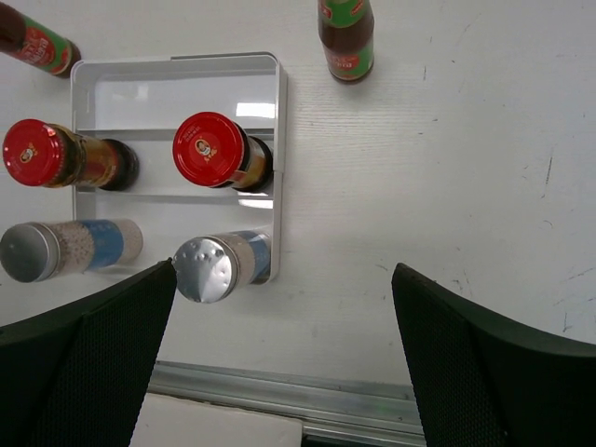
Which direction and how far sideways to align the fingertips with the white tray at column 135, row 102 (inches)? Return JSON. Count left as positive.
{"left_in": 8.3}
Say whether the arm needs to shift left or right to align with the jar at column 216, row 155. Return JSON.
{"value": "left"}
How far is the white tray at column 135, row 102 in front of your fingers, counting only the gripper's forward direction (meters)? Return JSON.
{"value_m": 0.349}
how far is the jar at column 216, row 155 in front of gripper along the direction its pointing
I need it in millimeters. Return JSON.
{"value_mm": 171}
